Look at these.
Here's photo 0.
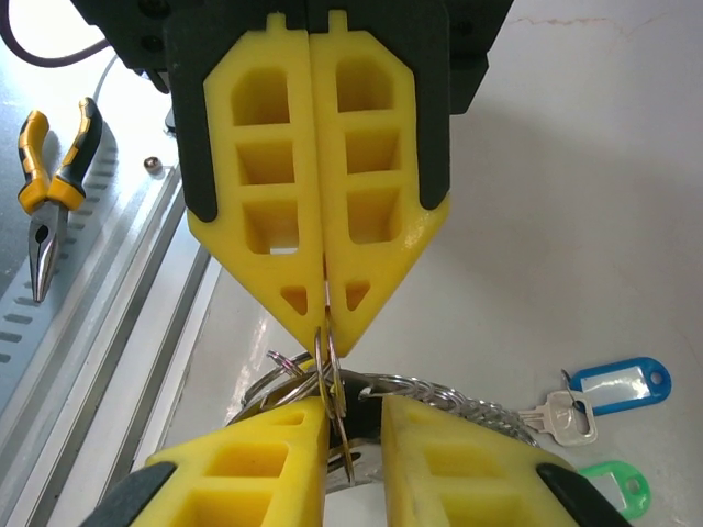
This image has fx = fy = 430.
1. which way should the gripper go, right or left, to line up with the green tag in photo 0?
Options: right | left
right
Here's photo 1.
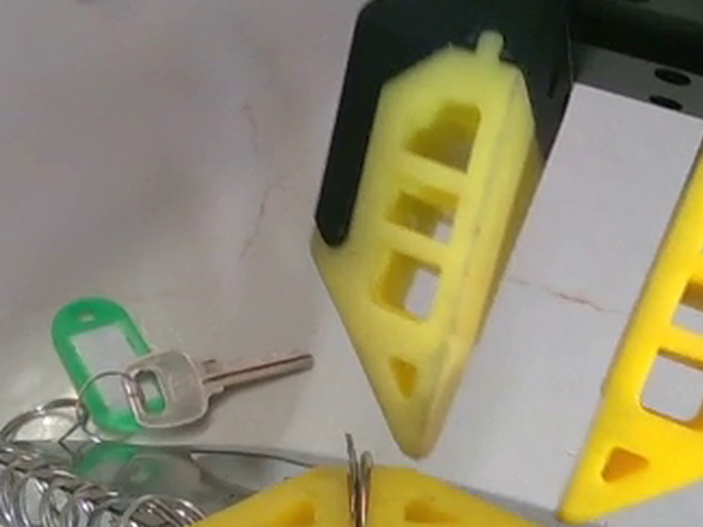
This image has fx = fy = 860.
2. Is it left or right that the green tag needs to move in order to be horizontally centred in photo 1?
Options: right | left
right
